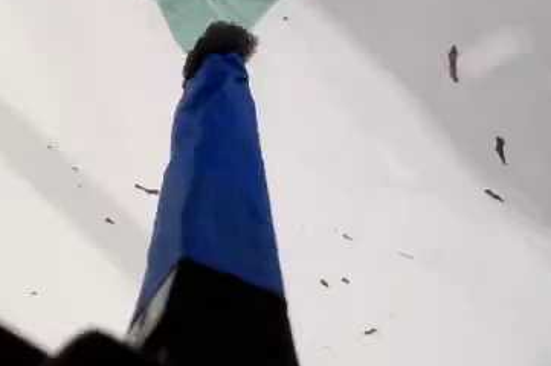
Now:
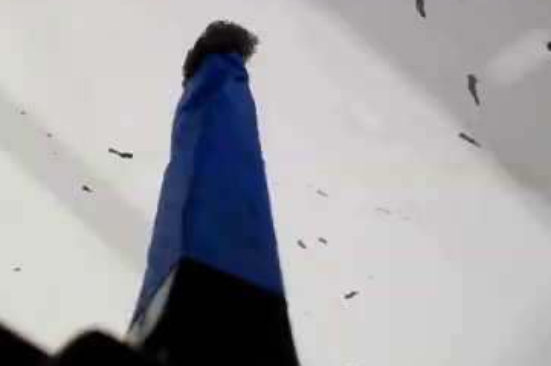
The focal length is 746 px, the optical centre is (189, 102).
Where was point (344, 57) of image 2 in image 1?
[376, 114]
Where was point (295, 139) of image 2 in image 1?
[323, 186]
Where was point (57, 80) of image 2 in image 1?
[87, 119]
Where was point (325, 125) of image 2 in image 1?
[354, 175]
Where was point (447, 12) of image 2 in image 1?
[480, 80]
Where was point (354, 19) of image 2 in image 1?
[389, 80]
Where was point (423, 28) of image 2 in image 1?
[455, 91]
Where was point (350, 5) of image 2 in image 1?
[385, 67]
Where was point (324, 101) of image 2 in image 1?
[354, 152]
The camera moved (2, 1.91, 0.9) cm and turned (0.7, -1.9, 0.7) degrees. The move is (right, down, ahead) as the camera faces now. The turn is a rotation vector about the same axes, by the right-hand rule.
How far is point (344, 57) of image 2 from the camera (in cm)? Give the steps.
Same point in image 1: (376, 114)
Lens distortion: small
With the camera's turn undone = (376, 114) rotated by (-0.7, 1.9, -0.7) degrees = (403, 121)
Parallax in y = 121 - 57 = 64 px
Pixels from centre = 121 - 102 = 19 px
Depth = (focal length × move down - pixels from centre × move ahead) / parallax = (746 × 1.91 - 19 × 0.9) / 64 = (1424.86 - 17.1) / 64 = 1407.76 / 64 = 22.0 cm
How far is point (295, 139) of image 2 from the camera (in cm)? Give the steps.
Same point in image 1: (323, 186)
Lens distortion: small
With the camera's turn undone = (323, 186) rotated by (-0.7, 1.9, -0.7) degrees = (350, 194)
Parallax in x = 350 - 295 = 55 px
Pixels from centre = 350 - 189 = 161 px
Depth = (focal length × move right - pixels from centre × move ahead) / parallax = (746 × 2 - 161 × 0.9) / 55 = (1492 - 144.9) / 55 = 1347.1 / 55 = 24.5 cm
